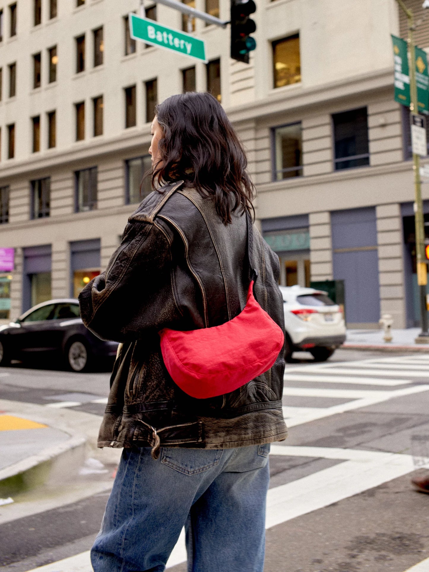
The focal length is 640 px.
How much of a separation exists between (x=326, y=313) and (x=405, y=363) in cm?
190

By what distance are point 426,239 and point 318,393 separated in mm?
12967

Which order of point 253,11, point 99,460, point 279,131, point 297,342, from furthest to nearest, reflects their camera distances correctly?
1. point 279,131
2. point 297,342
3. point 253,11
4. point 99,460

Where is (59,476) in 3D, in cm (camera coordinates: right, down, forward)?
(-125, 154, 514)

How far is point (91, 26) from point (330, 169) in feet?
47.0

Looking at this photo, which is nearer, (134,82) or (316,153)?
(316,153)

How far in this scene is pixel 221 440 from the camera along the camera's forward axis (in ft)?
5.55

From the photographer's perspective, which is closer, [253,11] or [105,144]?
[253,11]

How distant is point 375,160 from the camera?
67.8 feet

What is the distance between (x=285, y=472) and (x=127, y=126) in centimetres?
2462

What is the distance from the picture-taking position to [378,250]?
20547 mm

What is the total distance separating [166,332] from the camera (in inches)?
64.4

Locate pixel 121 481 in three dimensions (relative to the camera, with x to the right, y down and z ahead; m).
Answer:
(-0.25, 0.52, 1.71)

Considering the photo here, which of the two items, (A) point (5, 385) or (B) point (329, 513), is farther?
(A) point (5, 385)

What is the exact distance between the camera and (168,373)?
1.64m

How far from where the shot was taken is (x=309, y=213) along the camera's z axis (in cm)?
2197

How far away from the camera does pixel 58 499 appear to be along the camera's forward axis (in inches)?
176

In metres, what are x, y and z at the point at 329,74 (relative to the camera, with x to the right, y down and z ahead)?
(3.90, -7.15, 21.53)

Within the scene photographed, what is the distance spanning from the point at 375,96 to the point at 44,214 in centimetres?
1725

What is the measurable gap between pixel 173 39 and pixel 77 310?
5.49m

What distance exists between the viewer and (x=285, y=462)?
5238 mm

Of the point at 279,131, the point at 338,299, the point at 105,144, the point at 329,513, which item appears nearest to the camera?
the point at 329,513

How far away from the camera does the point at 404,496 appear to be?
161 inches
